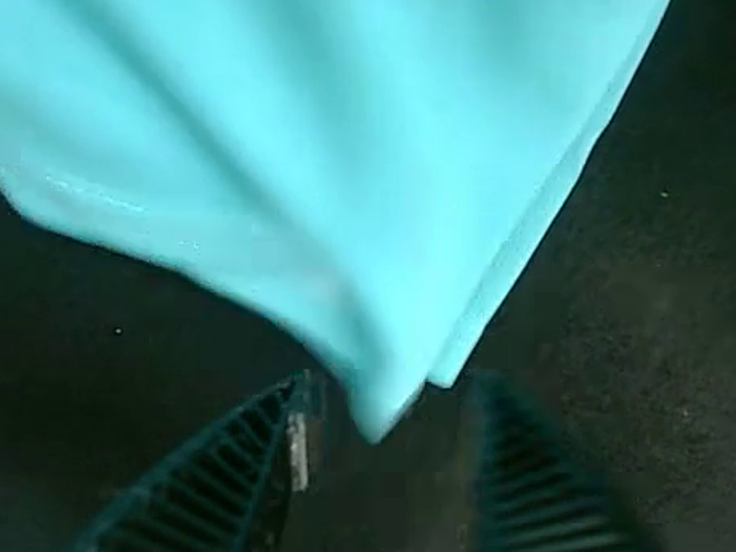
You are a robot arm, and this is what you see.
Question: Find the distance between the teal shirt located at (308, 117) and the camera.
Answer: 14.1 centimeters.

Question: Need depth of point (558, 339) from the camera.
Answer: About 17.5 centimeters from the camera.

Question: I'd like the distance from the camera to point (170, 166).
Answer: About 14.3 centimeters.

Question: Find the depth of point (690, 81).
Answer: Somewhere near 14.5 centimeters.

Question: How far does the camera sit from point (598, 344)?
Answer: That's 17.5 centimeters.

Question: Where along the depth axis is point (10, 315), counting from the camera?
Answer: Point (10, 315) sits about 18.2 centimeters away.

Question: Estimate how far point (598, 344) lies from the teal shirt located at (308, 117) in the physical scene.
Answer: Somewhere around 8.9 centimeters.

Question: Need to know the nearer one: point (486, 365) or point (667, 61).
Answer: Should be point (667, 61).

